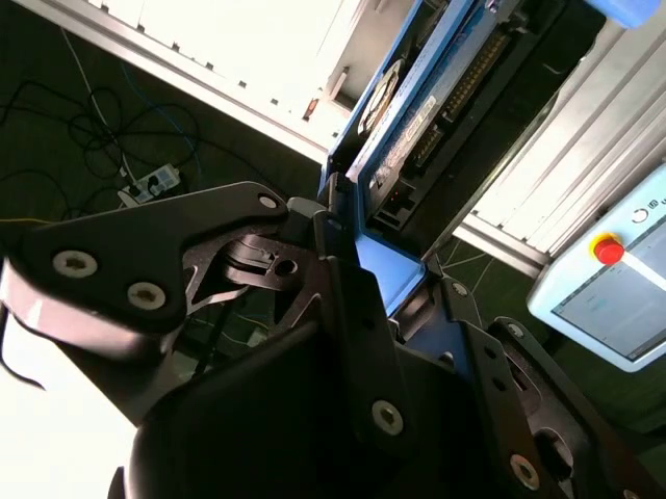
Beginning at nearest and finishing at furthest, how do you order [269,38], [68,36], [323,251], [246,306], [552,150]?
[323,251], [269,38], [552,150], [68,36], [246,306]

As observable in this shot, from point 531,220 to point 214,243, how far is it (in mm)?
505

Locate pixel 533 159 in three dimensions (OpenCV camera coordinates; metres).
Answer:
(0.235, -0.103, 0.477)

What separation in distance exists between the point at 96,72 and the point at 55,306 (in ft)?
4.797

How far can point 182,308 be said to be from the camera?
2.87 inches

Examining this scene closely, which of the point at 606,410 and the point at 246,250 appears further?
the point at 606,410

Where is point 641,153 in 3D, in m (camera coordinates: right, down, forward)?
(0.354, -0.108, 0.465)

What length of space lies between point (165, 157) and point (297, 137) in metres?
1.030

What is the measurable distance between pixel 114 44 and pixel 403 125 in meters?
0.429

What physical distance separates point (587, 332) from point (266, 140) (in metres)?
1.047

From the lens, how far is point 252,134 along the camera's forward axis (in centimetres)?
130.9

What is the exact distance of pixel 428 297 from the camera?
0.431 feet

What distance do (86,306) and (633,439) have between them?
2.554 metres

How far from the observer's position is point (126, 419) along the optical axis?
0.062 m

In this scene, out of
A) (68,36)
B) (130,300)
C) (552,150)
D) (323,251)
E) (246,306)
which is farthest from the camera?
(246,306)

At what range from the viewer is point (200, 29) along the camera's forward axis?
0.429m

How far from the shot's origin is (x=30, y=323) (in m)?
0.067

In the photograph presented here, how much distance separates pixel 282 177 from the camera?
4.496ft

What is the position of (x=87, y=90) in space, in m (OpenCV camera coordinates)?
(-0.760, -0.489, 1.270)

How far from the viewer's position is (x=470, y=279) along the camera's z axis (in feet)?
5.076

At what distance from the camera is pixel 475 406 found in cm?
8.3

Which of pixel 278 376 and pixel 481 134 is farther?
pixel 481 134

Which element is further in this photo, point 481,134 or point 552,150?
point 552,150
